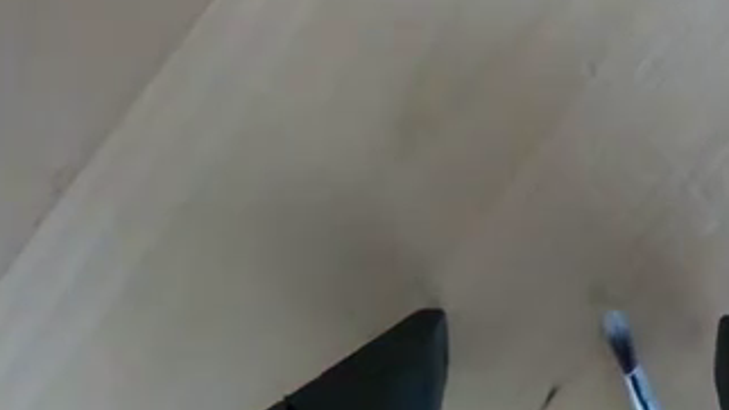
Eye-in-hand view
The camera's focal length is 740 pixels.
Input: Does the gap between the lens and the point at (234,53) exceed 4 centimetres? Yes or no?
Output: yes
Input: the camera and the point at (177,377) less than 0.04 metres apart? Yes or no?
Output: no
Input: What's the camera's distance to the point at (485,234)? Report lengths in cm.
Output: 9.1 centimetres, roughly.
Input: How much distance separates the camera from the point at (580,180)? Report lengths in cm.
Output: It's roughly 8.8 centimetres from the lens.
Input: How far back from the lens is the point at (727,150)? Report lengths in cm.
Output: It's roughly 8.5 centimetres from the lens.
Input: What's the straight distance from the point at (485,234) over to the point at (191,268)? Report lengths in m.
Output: ~0.037 metres
